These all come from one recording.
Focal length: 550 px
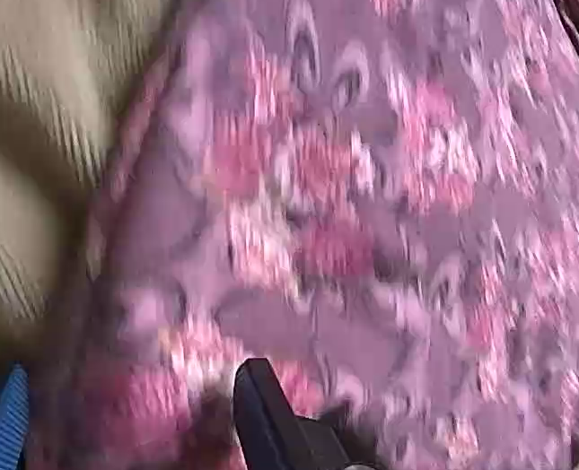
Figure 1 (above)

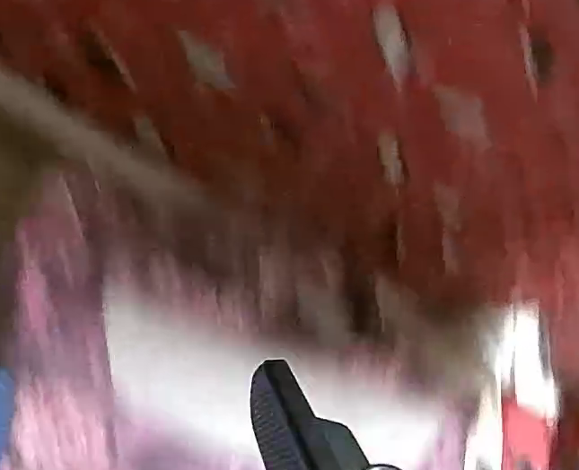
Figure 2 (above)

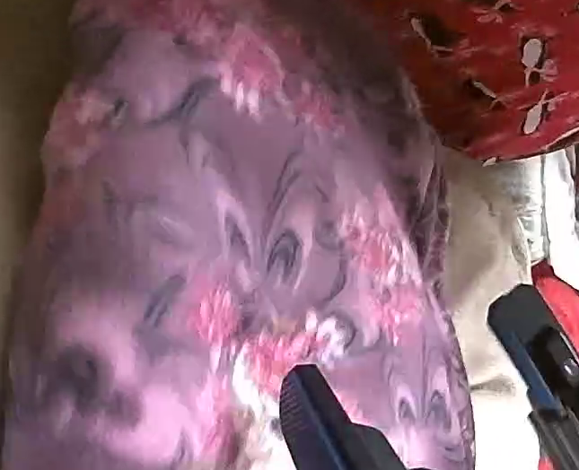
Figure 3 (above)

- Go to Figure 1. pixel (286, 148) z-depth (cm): 13.7
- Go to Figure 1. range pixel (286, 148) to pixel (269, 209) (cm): 1.7
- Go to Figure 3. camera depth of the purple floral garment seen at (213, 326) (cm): 12.0
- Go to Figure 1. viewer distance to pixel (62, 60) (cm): 10.4
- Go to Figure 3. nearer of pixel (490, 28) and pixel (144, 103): pixel (144, 103)
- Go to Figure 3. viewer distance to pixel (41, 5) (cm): 15.3
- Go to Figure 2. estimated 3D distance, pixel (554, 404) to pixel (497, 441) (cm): 42.9
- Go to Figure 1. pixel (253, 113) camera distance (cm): 13.0
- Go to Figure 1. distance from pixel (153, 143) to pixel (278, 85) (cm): 4.0
